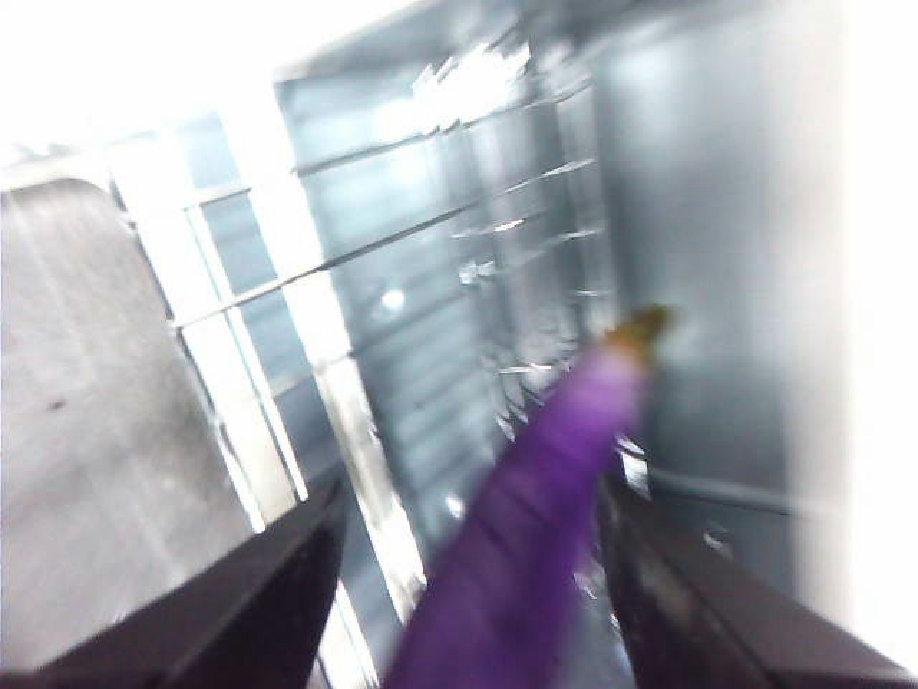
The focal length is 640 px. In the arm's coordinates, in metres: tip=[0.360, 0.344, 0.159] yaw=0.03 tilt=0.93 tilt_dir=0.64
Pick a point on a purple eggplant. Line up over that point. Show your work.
Purple eggplant: at (538, 551)
Spot straight below the gripper: (171, 459)
Offset right in the image ≈ 0.055 m
Offset up in the image ≈ -0.022 m
Image right, in the arm's axes = (cos(yaw), sin(yaw)) = (cos(0.03), sin(0.03)) = (1.000, 0.030)
Image up, in the arm's axes = (-sin(yaw), cos(yaw)) = (-0.030, 1.000)
Move = offset right × image right + offset up × image up = 0.055 × (1.000, 0.030) + (-0.022) × (-0.030, 1.000) = (0.056, -0.020) m
Goal = tip + move = (0.360, 0.344) + (0.056, -0.020) = (0.416, 0.324) m
Length of the move = √(0.056² + (-0.020)²) = 0.059 m
Lined up to begin with (within 0.02 m)? 0.059 ≥ 0.02, so no
